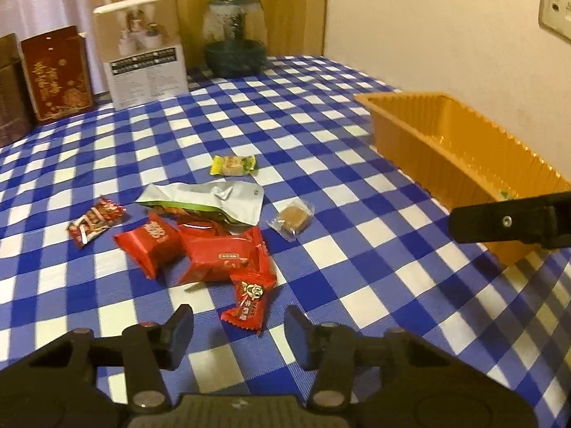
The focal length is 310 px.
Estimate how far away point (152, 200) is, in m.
0.259
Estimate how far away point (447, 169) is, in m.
0.233
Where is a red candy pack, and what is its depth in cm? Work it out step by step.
Pixel: (154, 244)
Endpoints: (138, 227), (168, 262)
Apparent size = √((168 − 138)² + (262 − 227)²) = 46 px
Physical size ≈ 3.4 cm
Distance = focal length × physical size ÷ apparent size = 310 × 3.4 ÷ 46 = 22.9 cm
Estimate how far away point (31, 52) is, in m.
0.345
